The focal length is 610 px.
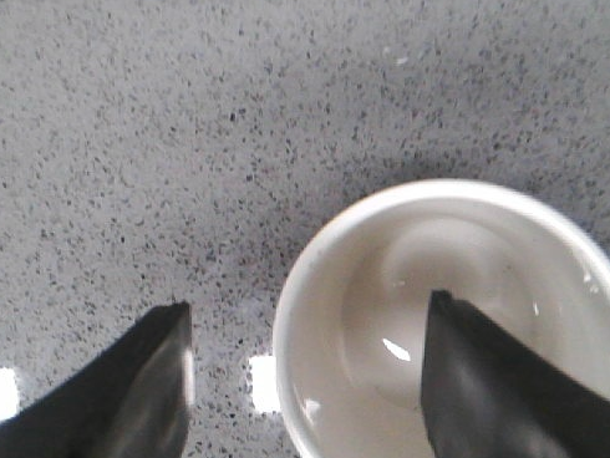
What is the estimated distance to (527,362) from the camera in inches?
3.64

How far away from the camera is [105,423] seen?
3.06 inches

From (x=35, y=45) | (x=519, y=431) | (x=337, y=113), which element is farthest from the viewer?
(x=35, y=45)

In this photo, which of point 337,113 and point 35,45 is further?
point 35,45

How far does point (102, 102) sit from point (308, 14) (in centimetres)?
10.1

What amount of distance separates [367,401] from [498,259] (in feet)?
0.247

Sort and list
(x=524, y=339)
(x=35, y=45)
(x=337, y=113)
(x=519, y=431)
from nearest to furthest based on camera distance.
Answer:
(x=519, y=431)
(x=524, y=339)
(x=337, y=113)
(x=35, y=45)

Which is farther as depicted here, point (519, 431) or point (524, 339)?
point (524, 339)

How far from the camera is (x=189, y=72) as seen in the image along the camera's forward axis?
0.888 ft

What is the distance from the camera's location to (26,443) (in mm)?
72

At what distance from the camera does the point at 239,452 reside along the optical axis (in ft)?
0.846

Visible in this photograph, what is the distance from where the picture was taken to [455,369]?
10.6cm

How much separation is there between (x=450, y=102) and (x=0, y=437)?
0.215 metres

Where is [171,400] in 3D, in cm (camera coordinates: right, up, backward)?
(-2.2, -2.8, -10.4)

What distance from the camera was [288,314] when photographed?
171 mm

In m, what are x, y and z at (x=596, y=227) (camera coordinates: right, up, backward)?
(0.113, 0.001, -0.238)

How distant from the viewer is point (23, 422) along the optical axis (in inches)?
3.02

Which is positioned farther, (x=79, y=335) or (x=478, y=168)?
(x=79, y=335)

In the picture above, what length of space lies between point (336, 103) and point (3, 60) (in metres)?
0.160

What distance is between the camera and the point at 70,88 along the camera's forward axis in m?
0.280

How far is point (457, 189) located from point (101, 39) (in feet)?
0.634

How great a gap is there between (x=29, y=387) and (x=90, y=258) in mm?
63

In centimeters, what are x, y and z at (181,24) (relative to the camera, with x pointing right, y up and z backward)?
(-5.6, 9.3, -27.3)
